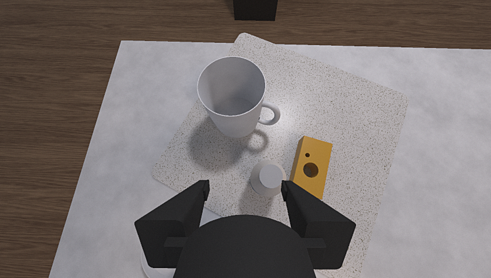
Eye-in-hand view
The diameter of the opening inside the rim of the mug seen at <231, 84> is 10cm.
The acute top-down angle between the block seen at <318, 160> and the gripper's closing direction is 73 deg.
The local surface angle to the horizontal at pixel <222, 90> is 87 deg.
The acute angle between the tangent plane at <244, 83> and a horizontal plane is 87 deg.
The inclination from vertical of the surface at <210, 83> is 2 deg.
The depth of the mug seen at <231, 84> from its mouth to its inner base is 11cm.
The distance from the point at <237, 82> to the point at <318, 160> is 20cm.
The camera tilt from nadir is 16 deg.
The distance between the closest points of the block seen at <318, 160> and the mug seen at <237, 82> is 5cm.
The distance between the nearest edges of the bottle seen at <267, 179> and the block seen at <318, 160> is 2cm.
